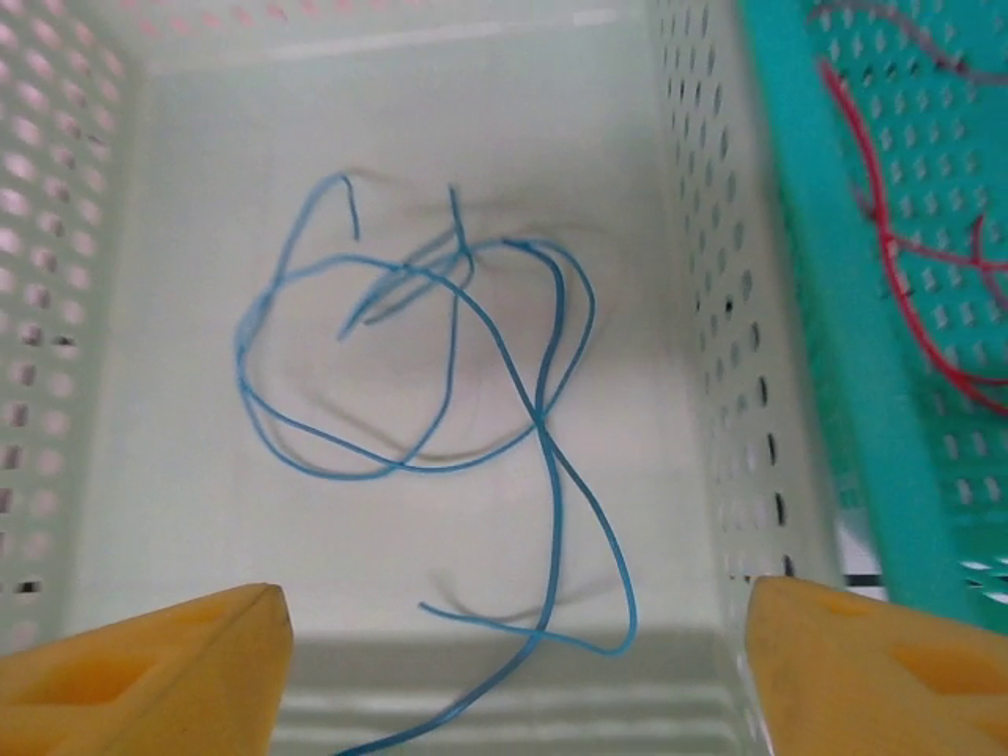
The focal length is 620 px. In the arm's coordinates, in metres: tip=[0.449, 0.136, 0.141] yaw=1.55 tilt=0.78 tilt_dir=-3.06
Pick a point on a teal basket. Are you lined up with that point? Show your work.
Teal basket: pixel (919, 455)
Going straight down, the gripper lands at: (554, 598)
Offset right in the image ≈ 0.074 m
Offset up in the image ≈ 0.027 m
Image right, in the arm's axes = (cos(yaw), sin(yaw)) = (cos(1.55), sin(1.55)) = (0.021, 1.000)
Image up, in the arm's axes = (-sin(yaw), cos(yaw)) = (-1.000, 0.021)
Move = offset right × image right + offset up × image up = 0.074 × (0.021, 1.000) + 0.027 × (-1.000, 0.021) = (-0.025, 0.075) m
New position = tip + move = (0.449, 0.136) + (-0.025, 0.075) = (0.424, 0.211) m
Length of the move = √((-0.025)² + 0.075²) = 0.079 m
Lined up (within 0.02 m)? 0.079 ≥ 0.02, so no
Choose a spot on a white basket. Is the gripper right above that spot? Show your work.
White basket: pixel (169, 126)
Going straight down, the gripper lands at: (554, 598)
Offset right in the image ≈ -0.167 m
Offset up in the image ≈ 0.205 m
Image right, in the arm's axes = (cos(yaw), sin(yaw)) = (cos(1.55), sin(1.55)) = (0.021, 1.000)
Image up, in the arm's axes = (-sin(yaw), cos(yaw)) = (-1.000, 0.021)
Move = offset right × image right + offset up × image up = -0.167 × (0.021, 1.000) + 0.205 × (-1.000, 0.021) = (-0.209, -0.163) m
New position = tip + move = (0.449, 0.136) + (-0.209, -0.163) = (0.240, -0.027) m
Length of the move = √((-0.209)² + (-0.163)²) = 0.265 m
Lined up (within 0.02 m)? 0.265 ≥ 0.02, so no
